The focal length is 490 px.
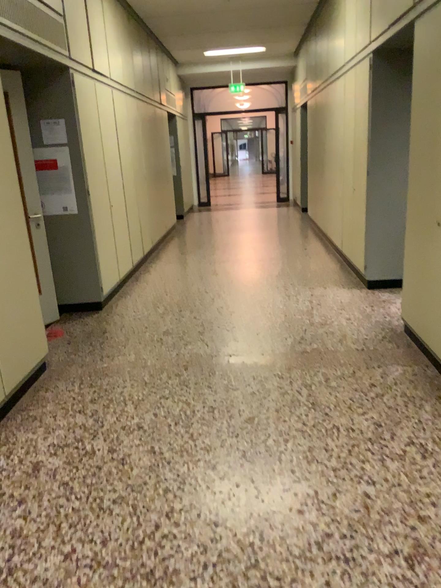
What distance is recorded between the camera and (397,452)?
2.36 meters

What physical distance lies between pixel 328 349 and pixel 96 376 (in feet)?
5.55

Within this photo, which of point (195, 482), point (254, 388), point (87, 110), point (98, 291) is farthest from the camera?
point (98, 291)

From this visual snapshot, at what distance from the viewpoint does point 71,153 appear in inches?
172

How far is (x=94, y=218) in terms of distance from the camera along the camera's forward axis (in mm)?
4562

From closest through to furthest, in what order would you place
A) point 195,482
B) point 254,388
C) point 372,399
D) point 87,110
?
point 195,482 → point 372,399 → point 254,388 → point 87,110

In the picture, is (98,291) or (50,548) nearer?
(50,548)

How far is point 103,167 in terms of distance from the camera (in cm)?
483

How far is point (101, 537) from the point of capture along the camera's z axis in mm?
1959

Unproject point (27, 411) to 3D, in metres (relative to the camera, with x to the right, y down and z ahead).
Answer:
(-1.17, 0.75, 2.96)

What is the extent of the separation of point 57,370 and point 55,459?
113 cm

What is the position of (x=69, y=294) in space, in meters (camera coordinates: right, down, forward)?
(-1.45, 0.06, 4.68)

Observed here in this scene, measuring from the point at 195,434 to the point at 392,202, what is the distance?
3.13 meters

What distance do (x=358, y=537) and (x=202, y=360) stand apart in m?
1.87

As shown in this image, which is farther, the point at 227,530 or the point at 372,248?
the point at 372,248

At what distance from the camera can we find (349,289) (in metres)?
4.97

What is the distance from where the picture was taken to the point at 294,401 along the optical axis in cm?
292

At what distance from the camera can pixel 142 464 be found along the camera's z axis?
2.41m

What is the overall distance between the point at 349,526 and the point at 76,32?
431cm

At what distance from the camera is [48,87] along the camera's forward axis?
421 cm

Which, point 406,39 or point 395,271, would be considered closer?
point 406,39

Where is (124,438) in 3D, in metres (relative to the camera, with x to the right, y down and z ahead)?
(-0.52, 0.82, 2.63)

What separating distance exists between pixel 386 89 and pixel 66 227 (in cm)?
315
